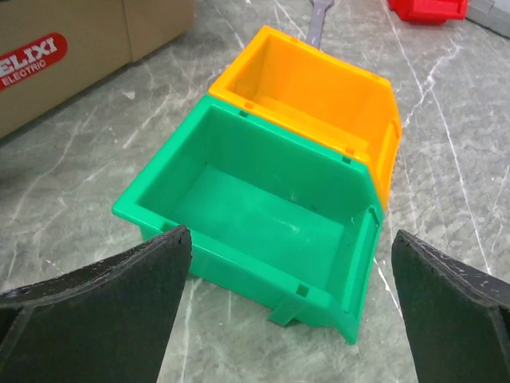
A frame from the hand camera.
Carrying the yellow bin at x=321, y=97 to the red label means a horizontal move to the left in the frame.
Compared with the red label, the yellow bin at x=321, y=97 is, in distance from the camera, farther.
